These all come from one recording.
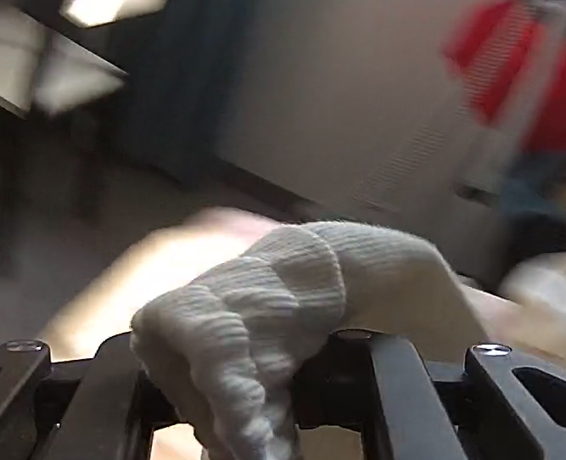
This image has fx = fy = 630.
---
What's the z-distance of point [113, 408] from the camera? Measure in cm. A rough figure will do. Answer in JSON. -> {"estimate_cm": 8}
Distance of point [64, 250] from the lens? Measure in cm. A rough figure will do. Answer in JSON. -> {"estimate_cm": 150}
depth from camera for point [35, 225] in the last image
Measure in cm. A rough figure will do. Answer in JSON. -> {"estimate_cm": 153}
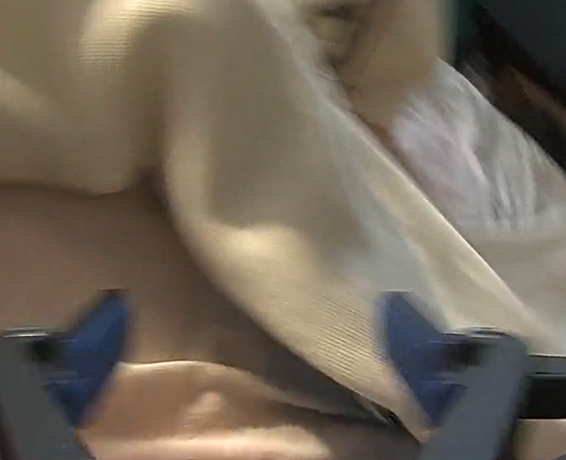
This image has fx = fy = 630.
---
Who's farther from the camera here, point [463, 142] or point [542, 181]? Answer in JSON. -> {"estimate": "point [542, 181]"}
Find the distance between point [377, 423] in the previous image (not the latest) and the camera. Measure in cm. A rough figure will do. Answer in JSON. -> {"estimate_cm": 8}
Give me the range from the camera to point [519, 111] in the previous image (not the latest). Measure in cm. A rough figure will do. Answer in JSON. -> {"estimate_cm": 111}
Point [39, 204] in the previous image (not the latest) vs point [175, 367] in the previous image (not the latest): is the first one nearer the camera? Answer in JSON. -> {"estimate": false}
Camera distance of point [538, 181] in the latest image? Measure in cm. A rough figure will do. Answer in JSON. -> {"estimate_cm": 85}
